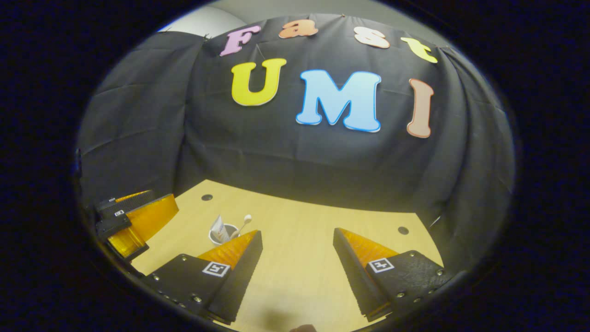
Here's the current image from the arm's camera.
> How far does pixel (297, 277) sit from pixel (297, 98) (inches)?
29.8 inches
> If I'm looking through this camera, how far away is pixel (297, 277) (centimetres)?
28.0 centimetres
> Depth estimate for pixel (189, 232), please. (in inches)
14.0 inches
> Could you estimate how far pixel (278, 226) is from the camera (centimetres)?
47.1 centimetres
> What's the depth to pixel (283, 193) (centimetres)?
76.1 centimetres
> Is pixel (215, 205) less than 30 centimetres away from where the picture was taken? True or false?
false
